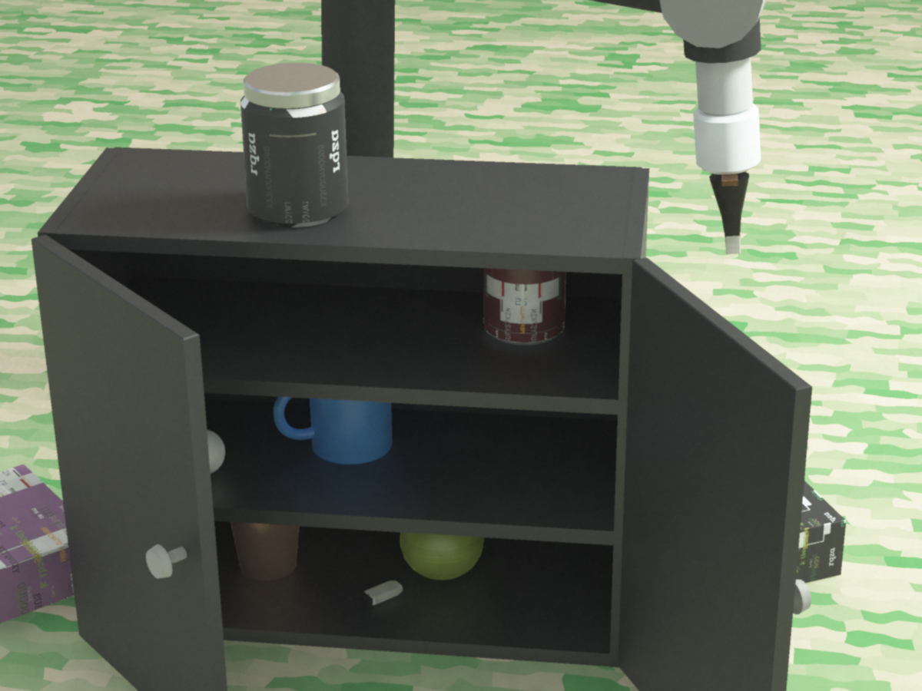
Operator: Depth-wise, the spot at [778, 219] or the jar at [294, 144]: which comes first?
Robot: the jar at [294, 144]
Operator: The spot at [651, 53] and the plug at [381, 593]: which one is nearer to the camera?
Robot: the plug at [381, 593]
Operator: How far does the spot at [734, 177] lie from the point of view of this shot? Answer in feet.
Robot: 6.2ft
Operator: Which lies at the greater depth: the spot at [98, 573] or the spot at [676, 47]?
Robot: the spot at [676, 47]
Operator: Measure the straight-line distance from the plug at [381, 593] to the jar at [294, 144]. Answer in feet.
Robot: 1.5ft
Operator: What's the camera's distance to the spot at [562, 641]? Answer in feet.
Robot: 5.7ft
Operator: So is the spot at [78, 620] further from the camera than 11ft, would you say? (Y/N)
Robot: N
